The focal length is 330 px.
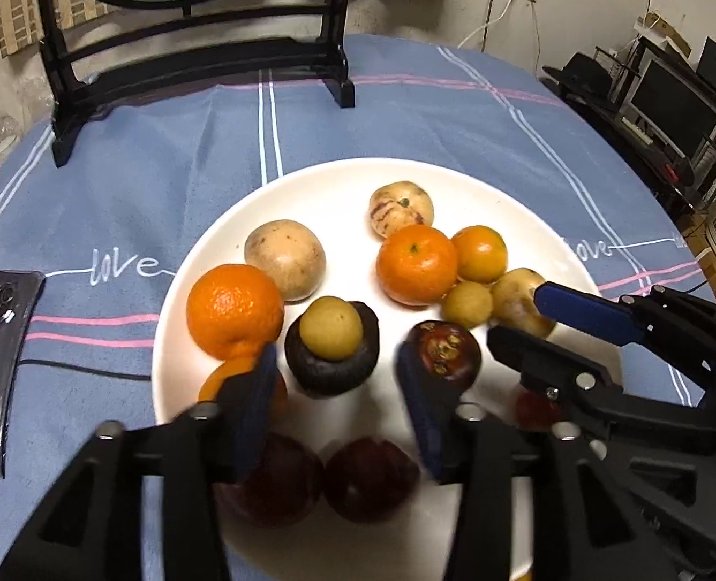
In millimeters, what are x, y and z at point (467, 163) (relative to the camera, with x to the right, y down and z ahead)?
(104, -116, 279)

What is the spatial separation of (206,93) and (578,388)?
41.8cm

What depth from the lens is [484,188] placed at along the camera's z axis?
0.696 ft

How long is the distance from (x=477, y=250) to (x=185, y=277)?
155 millimetres

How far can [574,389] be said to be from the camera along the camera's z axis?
0.086 meters

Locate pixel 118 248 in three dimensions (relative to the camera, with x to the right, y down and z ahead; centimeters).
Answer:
(-15.6, -2.5, 17.3)

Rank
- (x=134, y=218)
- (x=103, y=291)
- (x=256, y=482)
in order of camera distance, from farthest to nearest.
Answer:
(x=134, y=218) > (x=103, y=291) > (x=256, y=482)

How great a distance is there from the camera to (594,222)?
0.852 ft

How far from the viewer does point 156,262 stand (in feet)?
0.573

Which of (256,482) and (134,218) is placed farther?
(134,218)

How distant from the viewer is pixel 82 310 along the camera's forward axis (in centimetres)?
15.5

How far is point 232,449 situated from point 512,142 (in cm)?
37.3

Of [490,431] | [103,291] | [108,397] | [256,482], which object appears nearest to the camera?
[490,431]

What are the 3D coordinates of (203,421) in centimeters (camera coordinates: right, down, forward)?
(-3.7, 3.3, 7.0)

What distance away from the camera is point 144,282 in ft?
0.534

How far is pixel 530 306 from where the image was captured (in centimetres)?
15.9

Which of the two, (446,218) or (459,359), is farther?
(446,218)

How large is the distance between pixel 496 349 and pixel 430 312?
0.207 feet

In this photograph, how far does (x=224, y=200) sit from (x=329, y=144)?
0.116 meters

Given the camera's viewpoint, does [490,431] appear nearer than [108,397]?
Yes

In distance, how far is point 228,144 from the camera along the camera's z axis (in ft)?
0.835

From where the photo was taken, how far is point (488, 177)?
27.1 cm

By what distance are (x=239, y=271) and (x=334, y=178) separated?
0.328 ft
